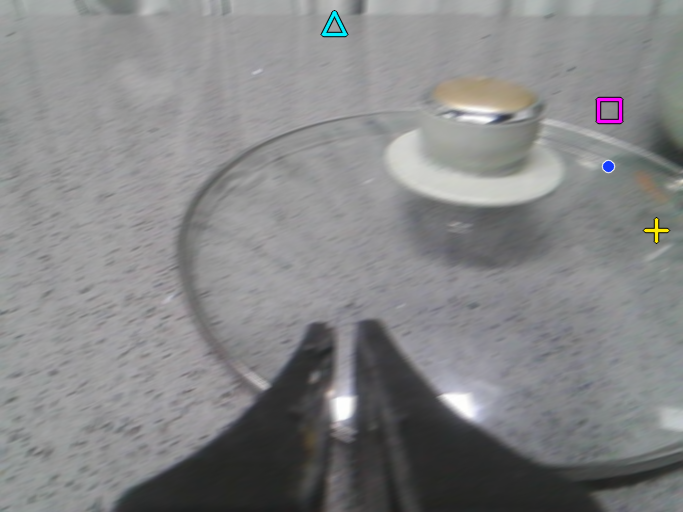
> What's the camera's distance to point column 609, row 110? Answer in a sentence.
The image puts point column 609, row 110 at a depth of 36.2 centimeters.
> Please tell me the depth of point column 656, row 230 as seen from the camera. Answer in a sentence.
The depth of point column 656, row 230 is 23.9 centimeters.
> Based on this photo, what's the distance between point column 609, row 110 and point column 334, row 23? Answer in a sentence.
Between point column 609, row 110 and point column 334, row 23, the distance is 31.6 centimeters.
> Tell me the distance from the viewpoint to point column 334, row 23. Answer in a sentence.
From the viewpoint of this photo, point column 334, row 23 is 56.9 centimeters away.
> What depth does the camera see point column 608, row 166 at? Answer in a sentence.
Along the camera's viewing axis, point column 608, row 166 is 29.0 centimeters out.
